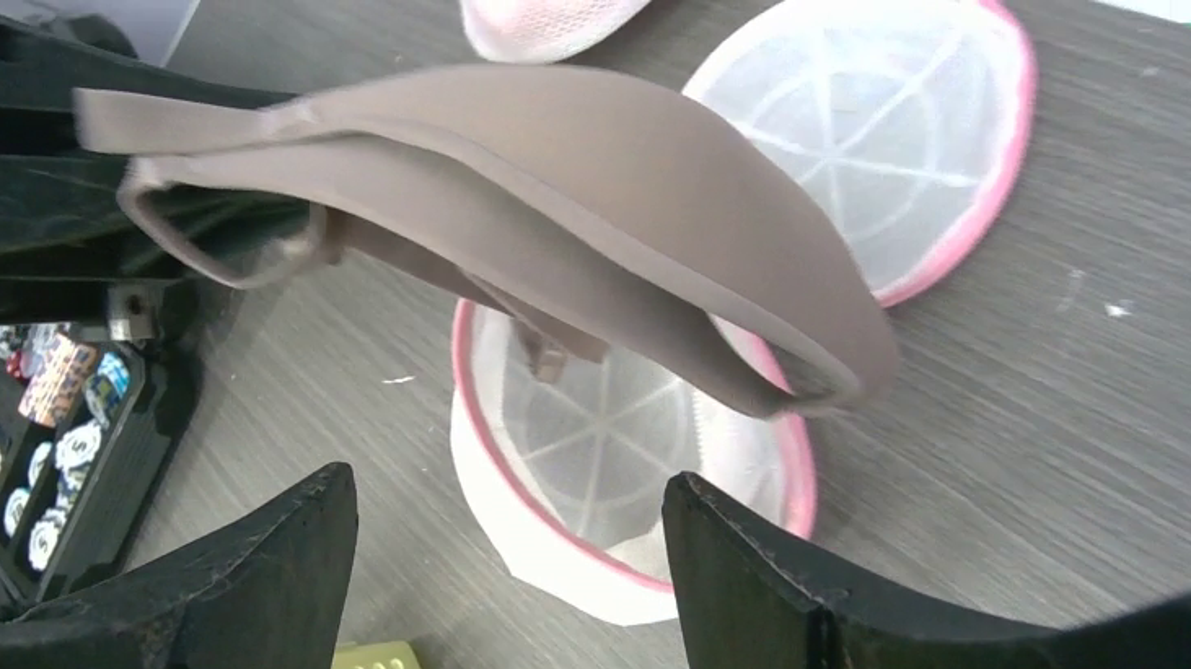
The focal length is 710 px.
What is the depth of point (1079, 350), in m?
0.28
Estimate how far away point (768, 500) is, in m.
0.29
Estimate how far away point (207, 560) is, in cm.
9.3
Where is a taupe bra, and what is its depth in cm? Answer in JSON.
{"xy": [553, 188], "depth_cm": 11.9}
